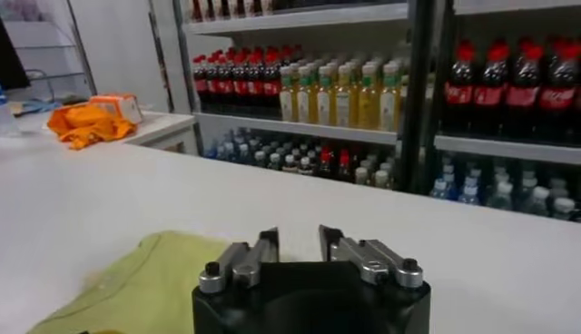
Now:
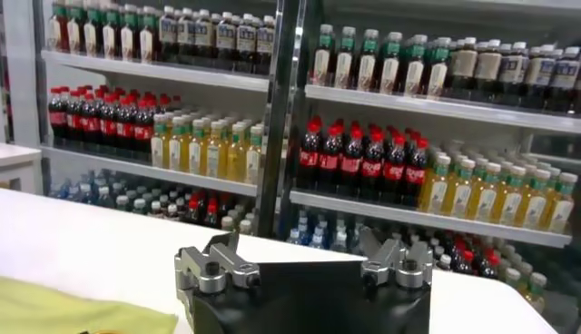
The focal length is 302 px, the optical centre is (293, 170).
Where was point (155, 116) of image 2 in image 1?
[281, 69]
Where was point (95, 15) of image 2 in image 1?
out of view
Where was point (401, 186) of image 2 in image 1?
out of view
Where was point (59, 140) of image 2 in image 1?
[204, 105]
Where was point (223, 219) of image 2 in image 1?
[357, 170]
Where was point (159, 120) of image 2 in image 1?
[285, 73]
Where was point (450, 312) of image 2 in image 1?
out of view
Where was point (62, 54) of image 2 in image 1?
[196, 23]
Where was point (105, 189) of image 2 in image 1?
[245, 146]
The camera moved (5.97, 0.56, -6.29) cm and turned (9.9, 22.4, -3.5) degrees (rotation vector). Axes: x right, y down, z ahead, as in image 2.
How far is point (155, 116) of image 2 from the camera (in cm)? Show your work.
Match in image 1: (281, 69)
Lens distortion: small
With the camera's turn undone = (281, 69) rotated by (-9.9, -22.4, 3.5) degrees = (163, 114)
Parallax in x = 163 − 155 = 8 px, too small to triangulate
Depth ≈ 107.9 cm
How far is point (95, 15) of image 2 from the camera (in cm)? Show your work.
Match in image 1: out of view, so can't triangulate
Depth ≈ 106.4 cm
